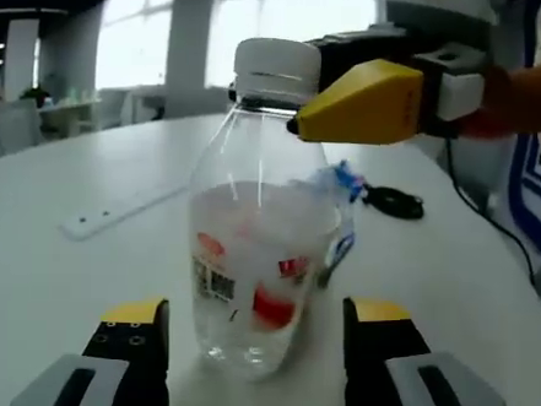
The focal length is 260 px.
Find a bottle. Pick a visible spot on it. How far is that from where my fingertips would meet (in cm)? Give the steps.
Where the fingertips would meet: at (243, 291), depth ≈ 12.4 cm
Bottle: at (265, 216), depth ≈ 8.4 cm
Ahead = object depth - fingertip depth = 8.4 - 12.4 = -4.0 cm
Right of the fingertips ≈ 0.8 cm
Down from the fingertips ≈ -4.2 cm
Distance = √(ahead² + right² + down²) = √((-4.0)² + 0.8² + (-4.2)²) = 5.9 cm
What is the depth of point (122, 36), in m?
3.057
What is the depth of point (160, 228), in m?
0.289
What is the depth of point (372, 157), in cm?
76.6
